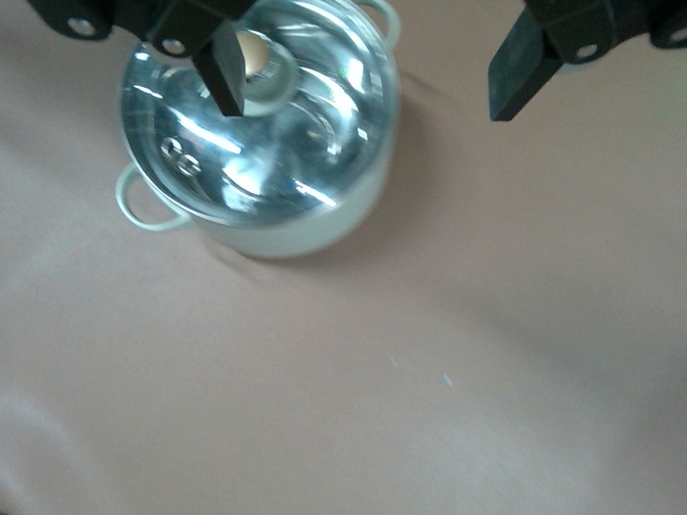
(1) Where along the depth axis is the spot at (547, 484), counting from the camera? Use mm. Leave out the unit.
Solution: 424
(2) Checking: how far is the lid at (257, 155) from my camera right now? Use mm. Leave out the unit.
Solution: 435
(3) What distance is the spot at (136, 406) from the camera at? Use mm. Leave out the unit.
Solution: 440
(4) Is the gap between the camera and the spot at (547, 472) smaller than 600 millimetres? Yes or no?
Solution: Yes.
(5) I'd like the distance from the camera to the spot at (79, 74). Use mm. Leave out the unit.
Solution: 511
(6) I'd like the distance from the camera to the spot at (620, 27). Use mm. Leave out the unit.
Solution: 101
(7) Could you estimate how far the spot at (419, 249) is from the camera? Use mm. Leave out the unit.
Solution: 470
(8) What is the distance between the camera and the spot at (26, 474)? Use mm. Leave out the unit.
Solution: 428
